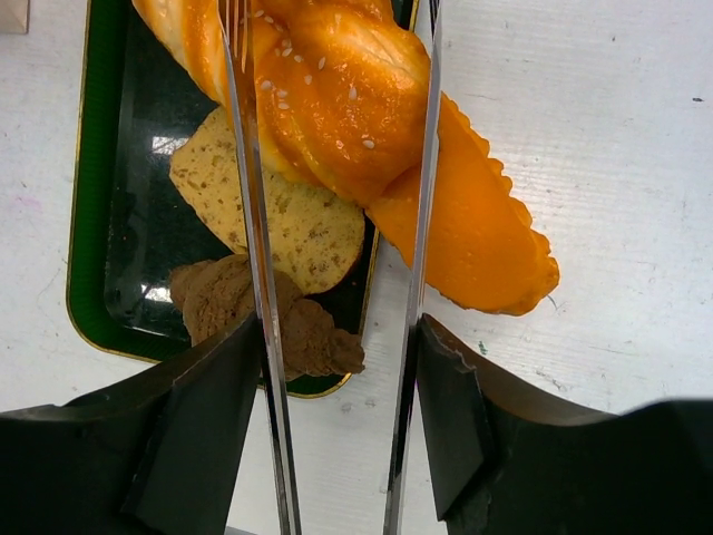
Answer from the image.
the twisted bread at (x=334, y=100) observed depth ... 156 mm
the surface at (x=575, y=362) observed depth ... 240 mm
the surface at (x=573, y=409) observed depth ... 71 mm
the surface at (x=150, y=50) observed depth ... 255 mm
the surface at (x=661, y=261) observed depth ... 227 mm
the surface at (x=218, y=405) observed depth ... 102 mm
